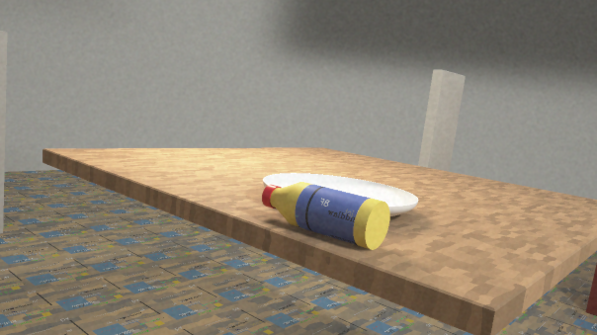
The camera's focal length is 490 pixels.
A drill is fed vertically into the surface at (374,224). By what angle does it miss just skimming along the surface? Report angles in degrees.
approx. 0°
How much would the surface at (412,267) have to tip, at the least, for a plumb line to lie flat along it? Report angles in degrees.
approx. 90°
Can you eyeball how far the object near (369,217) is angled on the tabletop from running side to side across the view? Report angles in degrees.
approx. 37°
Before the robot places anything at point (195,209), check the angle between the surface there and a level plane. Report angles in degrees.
approx. 89°
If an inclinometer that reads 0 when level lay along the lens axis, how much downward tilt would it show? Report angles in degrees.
approx. 8°
